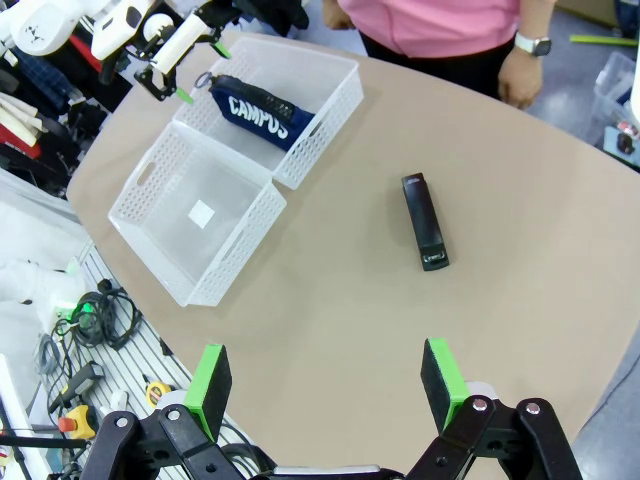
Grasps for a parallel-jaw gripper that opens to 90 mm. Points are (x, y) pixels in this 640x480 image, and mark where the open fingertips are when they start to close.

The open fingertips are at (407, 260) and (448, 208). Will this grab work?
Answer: Yes

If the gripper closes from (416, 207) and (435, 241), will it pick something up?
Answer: No

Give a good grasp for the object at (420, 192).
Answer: [[406, 229], [444, 218]]

